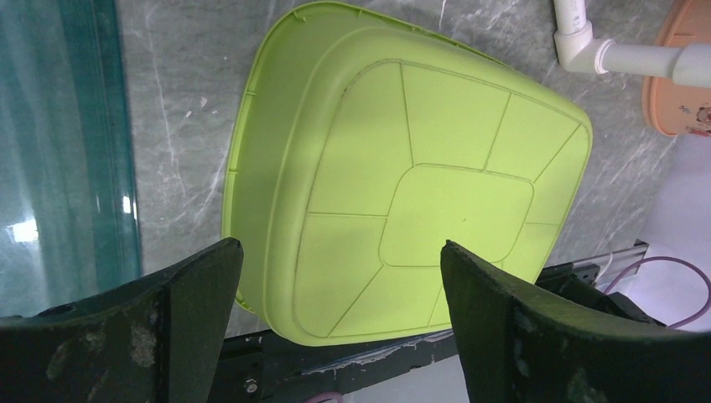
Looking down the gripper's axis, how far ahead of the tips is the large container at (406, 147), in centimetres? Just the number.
11
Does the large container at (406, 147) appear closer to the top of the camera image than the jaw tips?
yes
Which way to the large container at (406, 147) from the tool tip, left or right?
right
